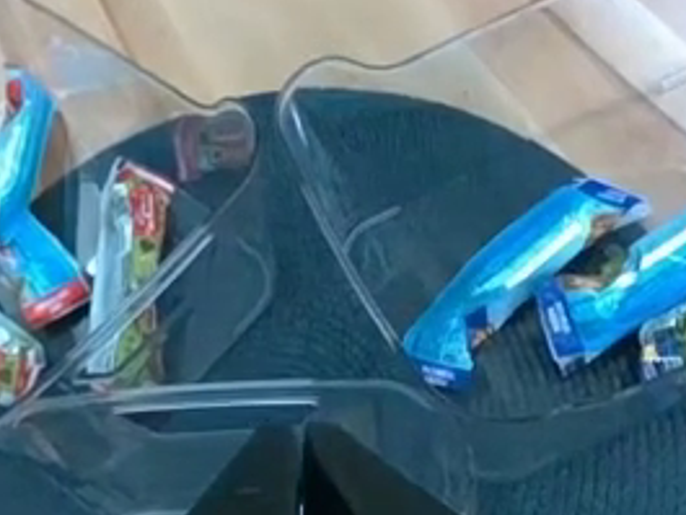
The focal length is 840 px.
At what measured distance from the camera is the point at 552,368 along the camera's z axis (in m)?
0.373

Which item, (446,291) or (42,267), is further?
(42,267)

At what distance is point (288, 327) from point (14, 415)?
0.504ft

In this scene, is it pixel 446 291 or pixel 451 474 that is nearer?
pixel 451 474

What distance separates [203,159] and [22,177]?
95mm

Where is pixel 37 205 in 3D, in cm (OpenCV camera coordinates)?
(-16.8, -2.9, 45.0)

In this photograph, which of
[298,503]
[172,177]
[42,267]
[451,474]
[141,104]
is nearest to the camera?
[298,503]

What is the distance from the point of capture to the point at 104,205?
0.426 meters

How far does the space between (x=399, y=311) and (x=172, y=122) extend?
17.7cm

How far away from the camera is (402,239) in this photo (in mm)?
418

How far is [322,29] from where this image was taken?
1.644 feet

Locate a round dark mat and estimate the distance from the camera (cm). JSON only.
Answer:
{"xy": [291, 203], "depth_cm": 43.6}

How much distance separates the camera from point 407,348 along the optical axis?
1.184 feet

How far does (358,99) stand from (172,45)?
0.126 m

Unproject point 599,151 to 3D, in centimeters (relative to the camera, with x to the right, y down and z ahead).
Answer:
(12.3, -5.1, 43.7)

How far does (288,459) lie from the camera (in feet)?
0.301

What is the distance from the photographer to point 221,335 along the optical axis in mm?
399

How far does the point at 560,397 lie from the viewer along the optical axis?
14.50 inches
